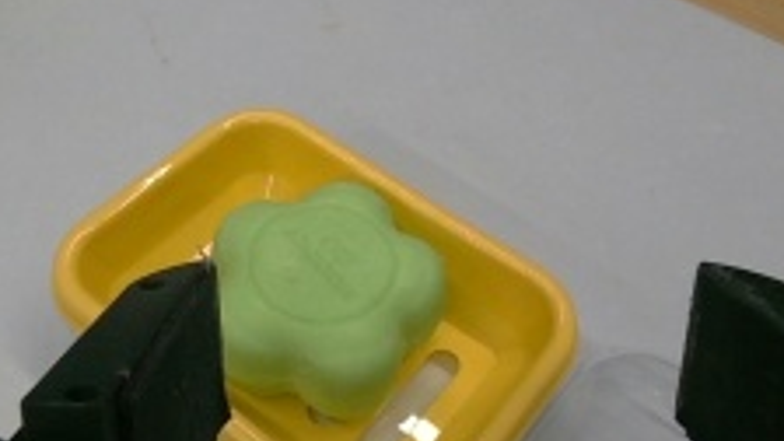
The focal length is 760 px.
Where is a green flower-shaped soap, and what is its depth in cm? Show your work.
Pixel: (330, 278)
Endpoints: (322, 191), (343, 418)
Apparent size = sqrt((343 - 322)**2 + (418 - 191)**2) = 228 px
Actual size ~ 6.2 cm
Depth = focal length * actual size / apparent size = 760 * 6.2 / 228 = 20.7 cm
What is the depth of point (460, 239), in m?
0.22
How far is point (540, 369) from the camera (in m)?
0.20
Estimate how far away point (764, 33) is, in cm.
34.2
